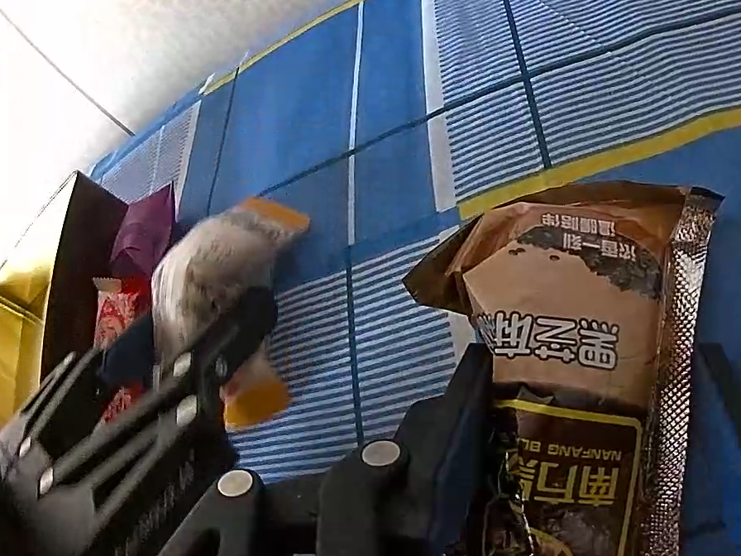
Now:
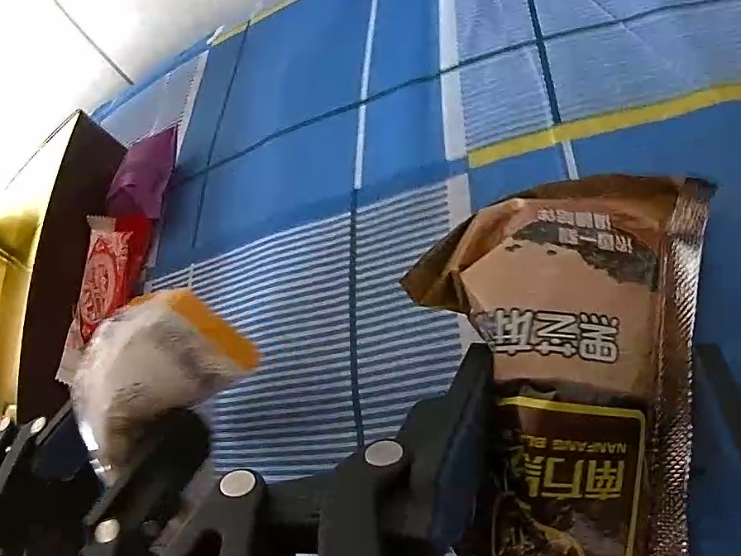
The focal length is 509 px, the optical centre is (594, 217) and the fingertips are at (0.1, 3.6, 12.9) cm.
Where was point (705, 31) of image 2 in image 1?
[697, 52]
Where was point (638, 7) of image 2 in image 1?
[626, 32]
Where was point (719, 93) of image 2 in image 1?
[715, 120]
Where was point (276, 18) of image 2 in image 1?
[263, 65]
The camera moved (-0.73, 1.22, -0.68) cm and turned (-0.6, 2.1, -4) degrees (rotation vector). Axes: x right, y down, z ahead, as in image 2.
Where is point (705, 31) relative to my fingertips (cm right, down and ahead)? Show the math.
Match in image 1: (697, 52)
Lens distortion: too large to triangulate
Depth by eye ≈ 18.0 cm
Right of the camera ≈ 4.2 cm
Down from the camera ≈ -7.1 cm
From the fingertips = (right, down, depth) − fingertips = (4.2, -7.1, 18.0) − (0.1, 3.6, 12.9) = (4.1, -10.7, 5.1) cm
Between the fingers? no
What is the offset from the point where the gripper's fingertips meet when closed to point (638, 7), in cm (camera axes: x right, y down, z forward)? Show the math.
Match in image 1: (626, 32)
Lens distortion: too large to triangulate
Depth by eye ≈ 19.0 cm
Right of the camera ≈ 1.7 cm
Down from the camera ≈ -8.4 cm
From the fingertips = (right, down, depth) − fingertips = (1.7, -8.4, 19.0) − (0.1, 3.6, 12.9) = (1.6, -12.0, 6.1) cm
Between the fingers? no
